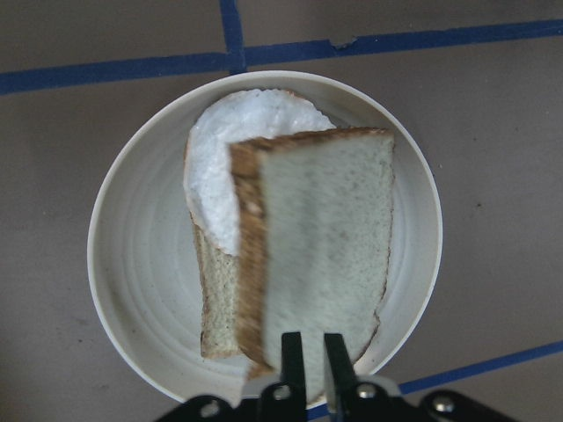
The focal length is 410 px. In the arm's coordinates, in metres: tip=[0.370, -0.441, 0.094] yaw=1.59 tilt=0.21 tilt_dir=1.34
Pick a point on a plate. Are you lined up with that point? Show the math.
Plate: pixel (143, 272)
Where the gripper would land: (290, 316)
Offset right in the picture ≈ -0.073 m
Offset up in the picture ≈ 0.014 m
Picture right, in the arm's axes = (cos(yaw), sin(yaw)) = (cos(1.59), sin(1.59)) = (-0.019, 1.000)
Picture up, in the arm's axes = (-sin(yaw), cos(yaw)) = (-1.000, -0.019)
Move = offset right · picture right + offset up · picture up = -0.073 · (-0.019, 1.000) + 0.014 · (-1.000, -0.019) = (-0.013, -0.073) m
Goal = tip + move = (0.370, -0.441) + (-0.013, -0.073) = (0.357, -0.514) m
Length of the move = √((-0.013)² + (-0.073)²) = 0.074 m
Lined up (within 0.02 m)? 0.074 ≥ 0.02, so no
